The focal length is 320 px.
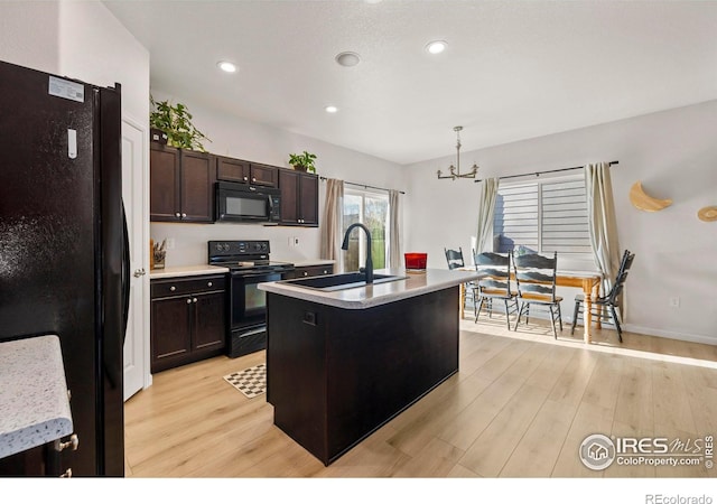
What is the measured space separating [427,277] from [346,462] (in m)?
1.32

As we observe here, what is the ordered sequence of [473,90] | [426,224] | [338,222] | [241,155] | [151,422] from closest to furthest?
[151,422] < [473,90] < [241,155] < [338,222] < [426,224]

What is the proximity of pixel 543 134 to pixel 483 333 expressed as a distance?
9.84 ft

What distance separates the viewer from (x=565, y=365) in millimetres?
3053

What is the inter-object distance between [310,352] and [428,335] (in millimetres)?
1070

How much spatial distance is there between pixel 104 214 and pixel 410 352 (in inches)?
75.3

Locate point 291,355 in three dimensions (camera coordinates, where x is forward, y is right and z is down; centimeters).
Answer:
(192, -40, 62)

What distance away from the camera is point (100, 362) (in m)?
1.08

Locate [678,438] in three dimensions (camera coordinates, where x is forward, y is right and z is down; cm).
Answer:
(195, 194, 113)

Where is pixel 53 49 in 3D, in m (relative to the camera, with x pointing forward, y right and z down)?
(1.76, -1.67, -1.11)

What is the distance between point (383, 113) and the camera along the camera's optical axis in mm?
3904

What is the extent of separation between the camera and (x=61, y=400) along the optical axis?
0.64 m

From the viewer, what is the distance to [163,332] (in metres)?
2.81

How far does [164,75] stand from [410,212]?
4.53 metres

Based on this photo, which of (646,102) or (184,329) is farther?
(646,102)

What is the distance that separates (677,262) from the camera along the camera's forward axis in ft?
12.4

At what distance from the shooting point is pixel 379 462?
68.6 inches

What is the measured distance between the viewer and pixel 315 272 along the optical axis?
4.18 m

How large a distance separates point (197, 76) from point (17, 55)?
1.47m

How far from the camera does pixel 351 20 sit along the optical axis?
7.31 ft

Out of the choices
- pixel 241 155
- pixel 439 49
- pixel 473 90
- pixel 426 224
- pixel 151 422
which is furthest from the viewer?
pixel 426 224

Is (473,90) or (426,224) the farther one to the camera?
(426,224)
